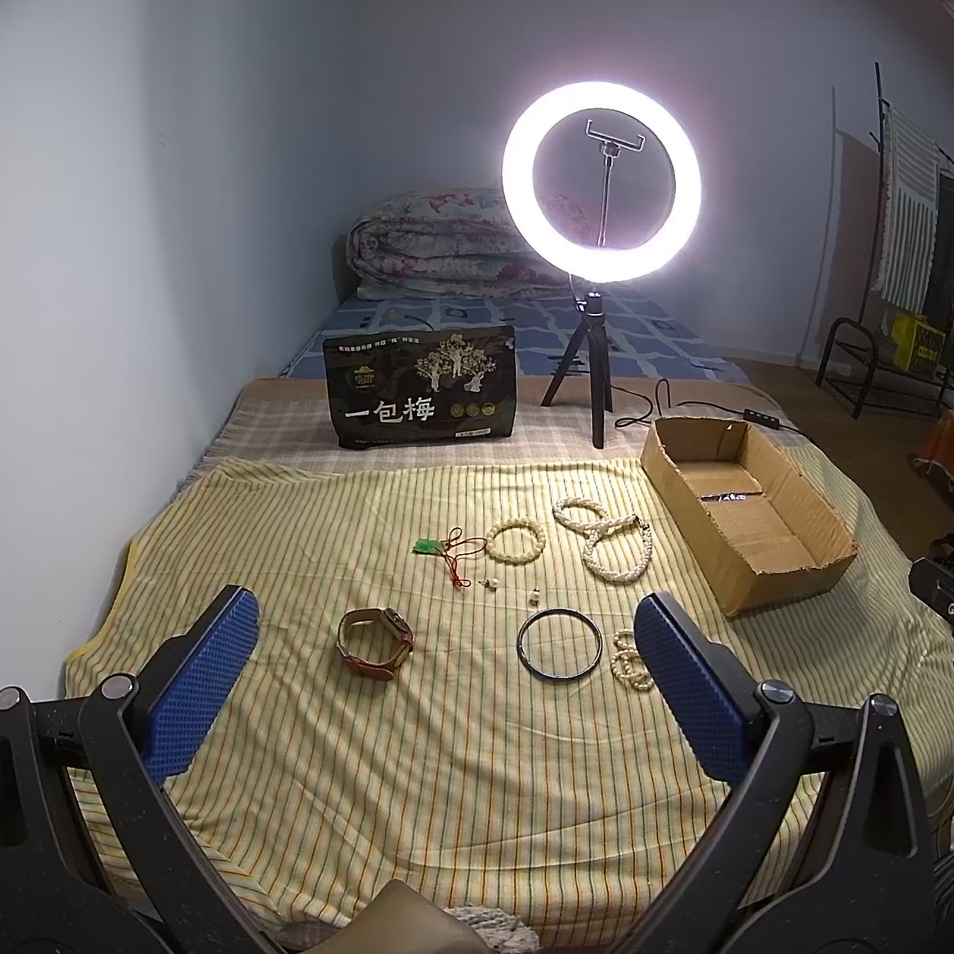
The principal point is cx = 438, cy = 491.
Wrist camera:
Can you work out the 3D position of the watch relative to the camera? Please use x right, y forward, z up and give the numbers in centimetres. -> (-4.1, 33.8, -12.3)
